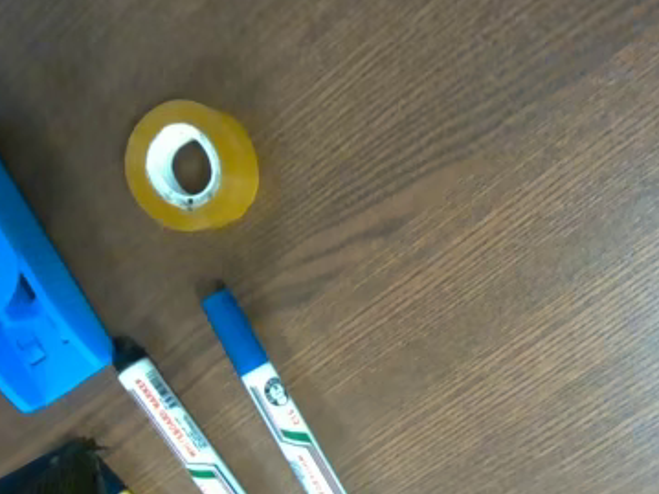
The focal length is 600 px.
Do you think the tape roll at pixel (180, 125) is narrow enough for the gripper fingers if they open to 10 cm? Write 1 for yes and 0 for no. 1
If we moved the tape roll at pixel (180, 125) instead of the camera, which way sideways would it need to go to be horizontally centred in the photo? right
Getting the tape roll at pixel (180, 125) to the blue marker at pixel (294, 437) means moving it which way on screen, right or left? right
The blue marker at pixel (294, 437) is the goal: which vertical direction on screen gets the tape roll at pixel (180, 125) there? down
